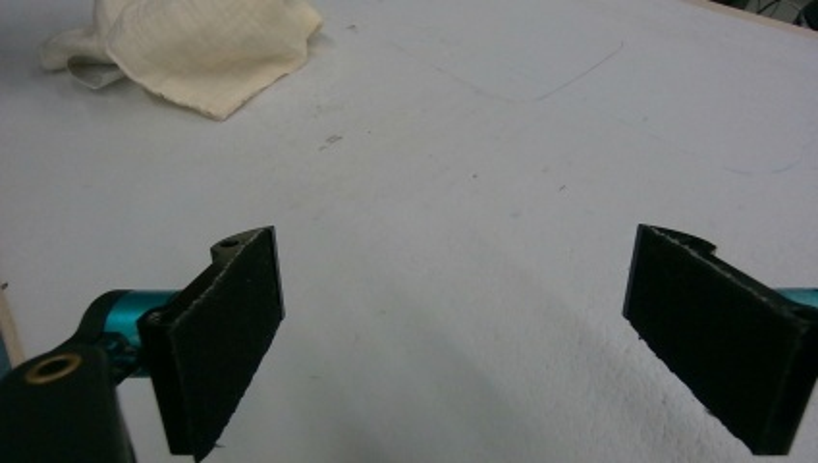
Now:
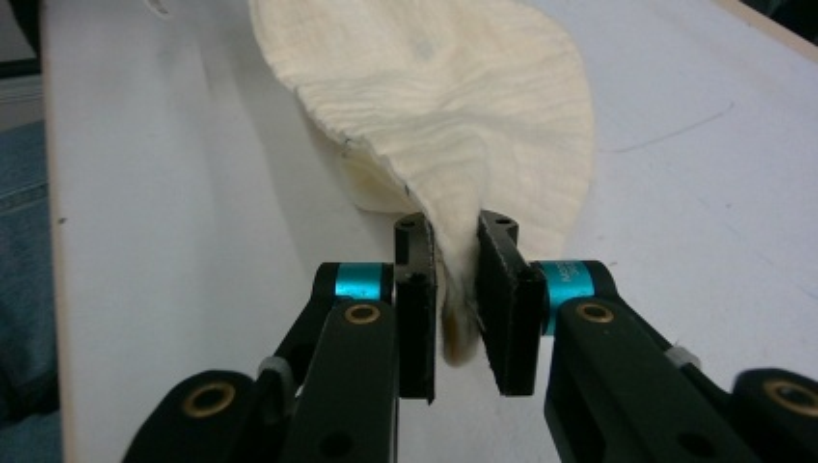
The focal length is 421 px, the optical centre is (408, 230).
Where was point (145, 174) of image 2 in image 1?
[90, 221]
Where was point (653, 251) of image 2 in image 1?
[594, 169]
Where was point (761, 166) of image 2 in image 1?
[662, 83]
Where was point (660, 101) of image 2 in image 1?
[563, 52]
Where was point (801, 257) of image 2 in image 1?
[717, 143]
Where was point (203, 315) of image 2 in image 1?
hidden
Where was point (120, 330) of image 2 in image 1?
hidden
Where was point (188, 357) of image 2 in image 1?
hidden
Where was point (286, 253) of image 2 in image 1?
hidden
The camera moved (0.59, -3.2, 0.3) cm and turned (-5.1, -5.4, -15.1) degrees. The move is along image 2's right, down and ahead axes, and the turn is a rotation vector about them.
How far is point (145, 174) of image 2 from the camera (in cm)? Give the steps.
In image 1: (90, 221)
Lens distortion: small
Corrected for the turn = (90, 221) rotated by (5.1, 5.4, 15.1) degrees = (161, 112)
Parallax in y = 112 − 174 = -62 px
Pixels from centre = 112 − 230 = -118 px
Depth = (focal length × move down − pixels from centre × move ahead) ÷ parallax = (421 × (-3.2) − (-118) × 0.3) ÷ (-62) = (-1347.2 − (-35.4)) ÷ (-62) = -1311.8 ÷ (-62) = 21.2 cm
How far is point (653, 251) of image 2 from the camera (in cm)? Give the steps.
In image 1: (594, 169)
Lens distortion: small
Corrected for the turn = (594, 169) rotated by (5.1, 5.4, 15.1) degrees = (661, 186)
Parallax in y = 186 − 251 = -65 px
Pixels from centre = 186 − 230 = -44 px
Depth = (focal length × move down − pixels from centre × move ahead) ÷ parallax = (421 × (-3.2) − (-44) × 0.3) ÷ (-65) = (-1347.2 − (-13.2)) ÷ (-65) = -1334 ÷ (-65) = 20.5 cm
